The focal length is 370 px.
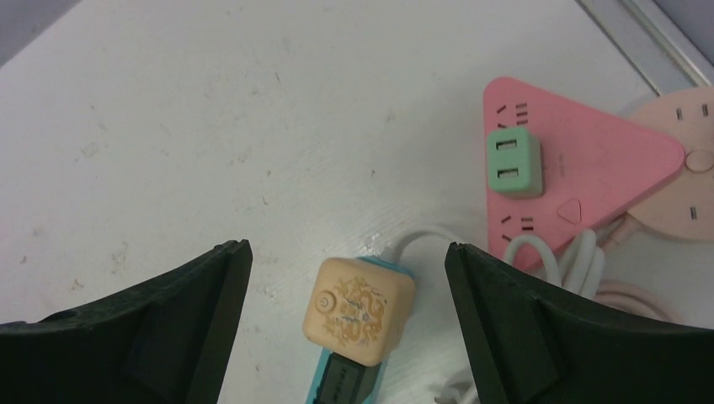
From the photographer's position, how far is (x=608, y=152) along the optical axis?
0.23 meters

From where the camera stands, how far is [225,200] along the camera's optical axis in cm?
37.6

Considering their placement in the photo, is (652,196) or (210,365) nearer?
(210,365)

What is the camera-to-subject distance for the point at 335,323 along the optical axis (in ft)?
0.77

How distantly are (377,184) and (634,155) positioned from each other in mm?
188

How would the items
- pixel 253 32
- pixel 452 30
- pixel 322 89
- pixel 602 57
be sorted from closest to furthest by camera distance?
1. pixel 602 57
2. pixel 452 30
3. pixel 322 89
4. pixel 253 32

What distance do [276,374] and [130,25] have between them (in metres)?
0.45

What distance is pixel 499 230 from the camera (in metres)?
0.27

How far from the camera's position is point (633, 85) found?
0.932 feet

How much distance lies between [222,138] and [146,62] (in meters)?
0.16

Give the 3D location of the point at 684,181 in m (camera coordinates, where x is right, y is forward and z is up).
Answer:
(0.210, 0.229, 0.013)

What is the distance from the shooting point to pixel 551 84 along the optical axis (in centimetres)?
30.2

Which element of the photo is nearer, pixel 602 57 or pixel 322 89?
pixel 602 57

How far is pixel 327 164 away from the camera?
1.145 ft

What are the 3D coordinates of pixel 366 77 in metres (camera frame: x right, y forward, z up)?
(0.012, 0.350, 0.119)

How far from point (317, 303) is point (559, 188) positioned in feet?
0.59

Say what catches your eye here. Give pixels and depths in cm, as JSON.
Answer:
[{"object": "tan cube", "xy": [357, 309], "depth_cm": 23.3}]

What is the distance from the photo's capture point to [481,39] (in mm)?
324
